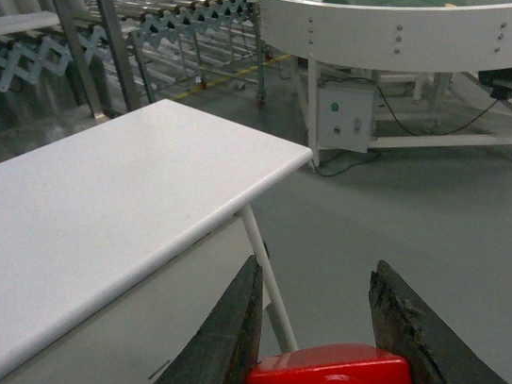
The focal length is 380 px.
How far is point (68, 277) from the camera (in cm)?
48.6
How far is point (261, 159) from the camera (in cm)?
69.5
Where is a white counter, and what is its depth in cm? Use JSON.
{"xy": [97, 194], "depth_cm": 64.2}
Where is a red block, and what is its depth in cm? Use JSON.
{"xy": [331, 375], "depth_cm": 6.9}
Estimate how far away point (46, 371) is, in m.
0.465
